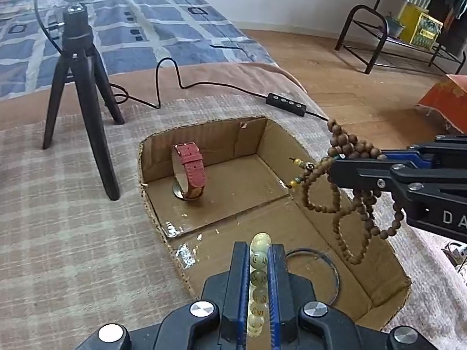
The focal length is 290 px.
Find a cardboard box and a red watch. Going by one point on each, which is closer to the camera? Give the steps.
Cardboard box: pixel (246, 200), depth ≈ 32.8 cm
Red watch: pixel (187, 159), depth ≈ 27.2 cm
Depths: 27.2 < 32.8
Answer: red watch
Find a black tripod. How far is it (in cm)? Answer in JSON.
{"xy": [79, 55], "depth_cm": 22.3}
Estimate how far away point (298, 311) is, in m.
0.077
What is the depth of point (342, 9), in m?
1.832
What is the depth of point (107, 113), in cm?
38.4
